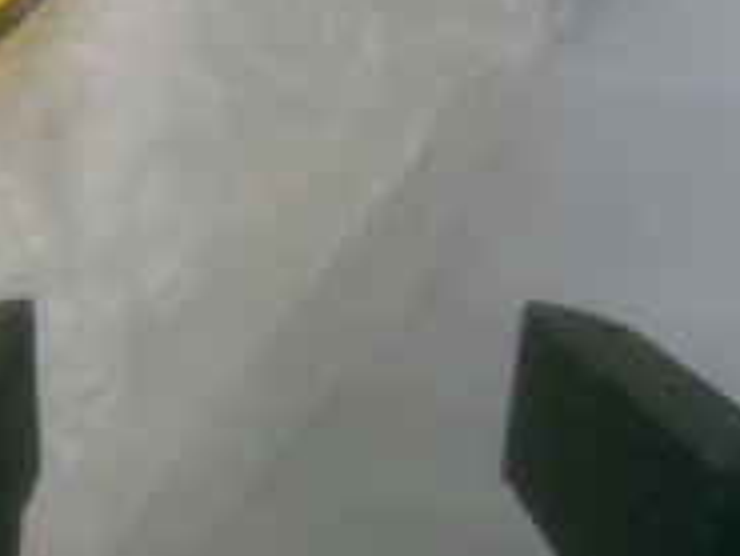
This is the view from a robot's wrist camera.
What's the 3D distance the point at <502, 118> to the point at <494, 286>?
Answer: 3.7 centimetres.
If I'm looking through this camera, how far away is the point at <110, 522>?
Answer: 14.2 centimetres.
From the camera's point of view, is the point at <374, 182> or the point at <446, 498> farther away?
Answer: The point at <374, 182>.
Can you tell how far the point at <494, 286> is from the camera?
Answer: 16.5 centimetres.
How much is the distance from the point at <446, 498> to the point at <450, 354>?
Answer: 2.6 centimetres.
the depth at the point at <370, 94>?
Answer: 18.4 centimetres.
